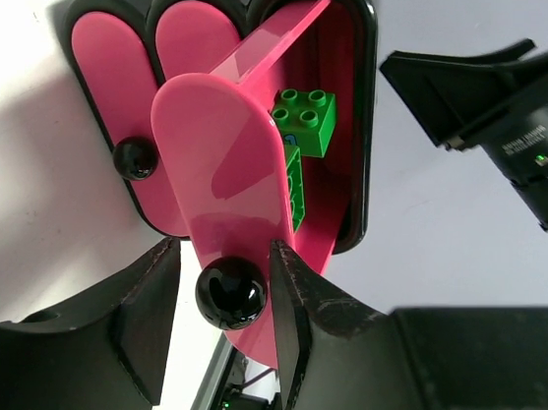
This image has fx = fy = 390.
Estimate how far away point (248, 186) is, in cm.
13.8
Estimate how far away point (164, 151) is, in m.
0.14
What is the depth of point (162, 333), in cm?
11.2
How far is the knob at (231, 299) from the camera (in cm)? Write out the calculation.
Actual size: about 2.9 cm
Endpoints: (231, 257), (231, 329)
Size in the image = 329 - 257 = 72 px
Distance from the camera = focal length * actual size / size in the image = 390 * 2.9 / 72 = 15.7 cm
